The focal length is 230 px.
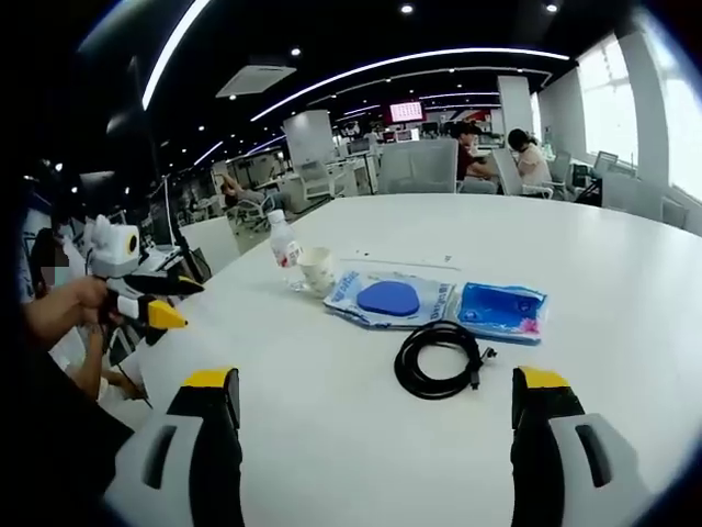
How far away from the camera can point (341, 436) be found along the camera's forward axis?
0.218 metres

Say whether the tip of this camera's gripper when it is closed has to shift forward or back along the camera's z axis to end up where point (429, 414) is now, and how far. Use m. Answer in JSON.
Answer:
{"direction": "forward", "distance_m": 0.098}

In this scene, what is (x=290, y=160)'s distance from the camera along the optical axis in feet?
17.066

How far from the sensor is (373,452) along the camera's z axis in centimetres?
19.5

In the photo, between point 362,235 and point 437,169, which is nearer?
point 362,235

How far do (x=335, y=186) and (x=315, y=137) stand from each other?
2.811 meters

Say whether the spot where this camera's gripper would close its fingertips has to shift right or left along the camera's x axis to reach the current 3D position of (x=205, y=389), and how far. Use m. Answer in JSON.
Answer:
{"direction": "left", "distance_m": 0.080}

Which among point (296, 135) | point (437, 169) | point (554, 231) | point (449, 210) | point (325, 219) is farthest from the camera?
point (296, 135)

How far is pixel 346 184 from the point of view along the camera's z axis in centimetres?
347.3

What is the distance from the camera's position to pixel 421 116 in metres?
2.842

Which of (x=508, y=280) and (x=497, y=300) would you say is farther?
(x=508, y=280)

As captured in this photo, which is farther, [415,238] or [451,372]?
[415,238]

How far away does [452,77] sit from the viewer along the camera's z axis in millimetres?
4050

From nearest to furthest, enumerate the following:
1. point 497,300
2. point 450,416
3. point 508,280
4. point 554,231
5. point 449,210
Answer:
point 450,416
point 497,300
point 508,280
point 554,231
point 449,210

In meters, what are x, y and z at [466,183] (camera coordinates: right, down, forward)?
(0.986, -0.862, 2.162)

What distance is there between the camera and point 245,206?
3733mm

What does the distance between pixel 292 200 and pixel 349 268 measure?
3.639m

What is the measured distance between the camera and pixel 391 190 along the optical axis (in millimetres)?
1239

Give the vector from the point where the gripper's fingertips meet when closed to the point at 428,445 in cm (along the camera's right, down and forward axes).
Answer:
(5.0, 13.7, 6.4)

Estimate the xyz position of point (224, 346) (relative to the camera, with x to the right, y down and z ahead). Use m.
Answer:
(-0.294, 0.158, 0.377)

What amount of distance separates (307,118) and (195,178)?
3408 millimetres

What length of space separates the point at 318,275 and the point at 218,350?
0.262m

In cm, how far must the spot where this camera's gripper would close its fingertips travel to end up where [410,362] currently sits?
18.0

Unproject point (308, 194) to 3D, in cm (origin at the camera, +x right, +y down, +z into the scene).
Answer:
(-92.3, -106.1, 321.9)

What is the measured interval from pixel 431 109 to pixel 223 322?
6497mm

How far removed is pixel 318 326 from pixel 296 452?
22.6 centimetres

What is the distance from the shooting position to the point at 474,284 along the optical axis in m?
0.325
